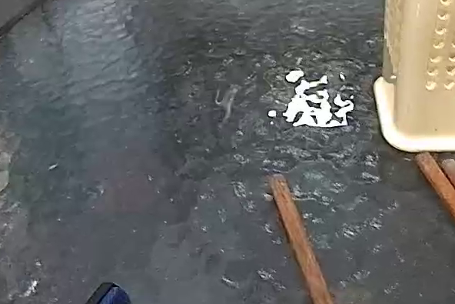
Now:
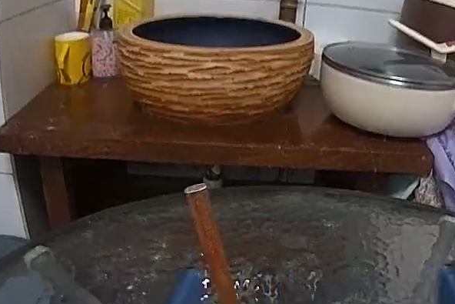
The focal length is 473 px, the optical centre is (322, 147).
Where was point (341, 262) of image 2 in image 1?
out of view
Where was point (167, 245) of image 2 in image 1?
out of view
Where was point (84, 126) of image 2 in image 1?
out of view
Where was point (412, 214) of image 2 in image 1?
out of view
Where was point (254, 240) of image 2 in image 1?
out of view
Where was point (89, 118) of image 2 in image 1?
out of view
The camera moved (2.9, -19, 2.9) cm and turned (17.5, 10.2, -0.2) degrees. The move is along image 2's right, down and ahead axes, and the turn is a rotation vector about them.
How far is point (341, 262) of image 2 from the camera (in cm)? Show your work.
Match in image 1: out of view, so can't triangulate
Depth ≈ 52.0 cm
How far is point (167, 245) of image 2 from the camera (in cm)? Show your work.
Match in image 1: out of view, so can't triangulate
Depth ≈ 50.4 cm
